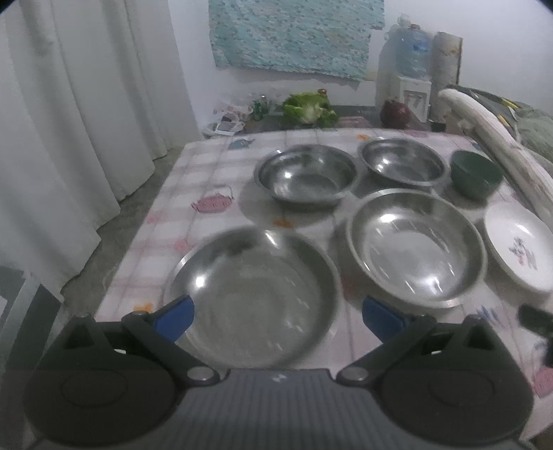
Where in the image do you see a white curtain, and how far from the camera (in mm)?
[83,120], 943 mm

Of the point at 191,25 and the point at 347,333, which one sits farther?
the point at 191,25

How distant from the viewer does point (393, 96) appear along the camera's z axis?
177.9 centimetres

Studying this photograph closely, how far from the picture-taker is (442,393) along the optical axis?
0.04 m

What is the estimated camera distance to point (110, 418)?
3.5cm

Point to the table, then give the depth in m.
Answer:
(205, 207), 0.431 m

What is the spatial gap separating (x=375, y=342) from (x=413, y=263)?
0.400 feet

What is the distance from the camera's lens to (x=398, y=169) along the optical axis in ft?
1.45

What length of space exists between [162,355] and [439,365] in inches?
3.10

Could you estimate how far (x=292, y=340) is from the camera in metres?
0.25

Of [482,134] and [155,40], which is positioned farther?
[155,40]

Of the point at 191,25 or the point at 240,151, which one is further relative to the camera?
the point at 191,25

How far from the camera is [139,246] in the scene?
382 mm

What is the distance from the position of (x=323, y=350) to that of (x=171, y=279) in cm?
18.7

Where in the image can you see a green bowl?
[477,174]

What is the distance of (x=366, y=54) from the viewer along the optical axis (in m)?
1.67

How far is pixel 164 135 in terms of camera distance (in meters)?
1.72

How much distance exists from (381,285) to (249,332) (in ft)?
0.49

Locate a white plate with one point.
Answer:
(521, 251)

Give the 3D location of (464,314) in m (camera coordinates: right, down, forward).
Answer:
(0.226, 0.105, 0.239)

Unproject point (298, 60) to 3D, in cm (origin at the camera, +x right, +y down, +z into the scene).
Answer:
(17.4, -132.1, 178.6)

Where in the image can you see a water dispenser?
[405,67]
